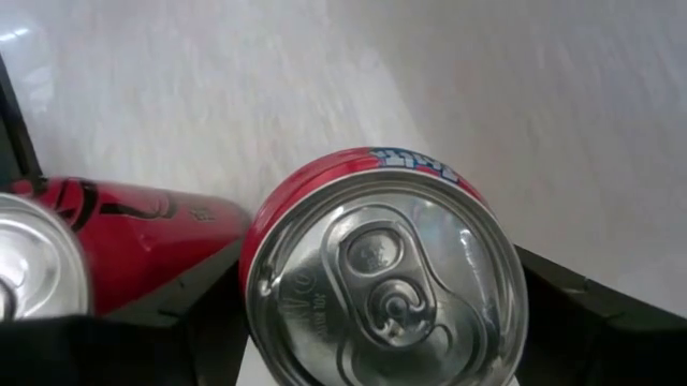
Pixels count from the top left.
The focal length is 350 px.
Checking pixel (629, 85) against the upright red can @ (388, 284), the farther from the camera turns out to be pixel (629, 85).
Checking pixel (93, 213) against pixel (520, 312), the farther from the camera turns out to be pixel (93, 213).
Checking pixel (210, 154) against pixel (406, 177), the farther from the camera turns out to be pixel (210, 154).
Checking pixel (544, 130) against pixel (43, 268), the farther from the camera turns out to be pixel (544, 130).
The distance from pixel (406, 177) to the upright red can @ (388, 284) is 2.2cm.
The direct distance between pixel (544, 130) and pixel (520, 312) works out to 15.9cm.
